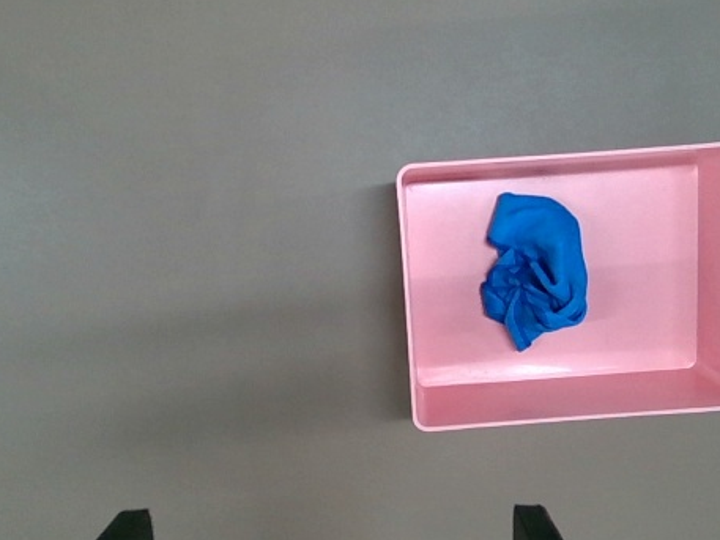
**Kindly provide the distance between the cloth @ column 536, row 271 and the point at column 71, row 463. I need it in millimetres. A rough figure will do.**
541

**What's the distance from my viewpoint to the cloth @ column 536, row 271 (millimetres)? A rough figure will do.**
591

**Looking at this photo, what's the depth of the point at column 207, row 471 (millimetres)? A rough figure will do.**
664

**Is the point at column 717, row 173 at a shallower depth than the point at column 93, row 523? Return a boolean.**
true

